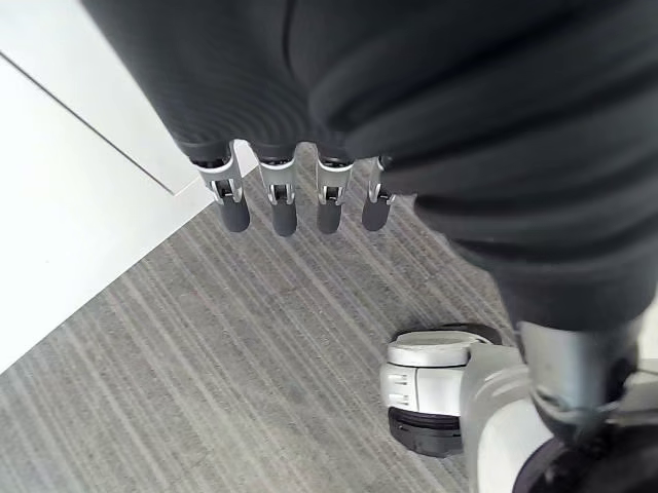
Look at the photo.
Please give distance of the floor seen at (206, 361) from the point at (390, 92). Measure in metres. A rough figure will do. 0.66 m
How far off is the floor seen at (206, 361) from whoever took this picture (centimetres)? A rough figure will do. 61 cm
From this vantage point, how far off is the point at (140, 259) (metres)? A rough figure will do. 0.67 m
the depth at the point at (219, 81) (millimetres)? 73 mm
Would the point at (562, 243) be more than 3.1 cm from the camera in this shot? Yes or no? Yes
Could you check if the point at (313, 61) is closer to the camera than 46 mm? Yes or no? No
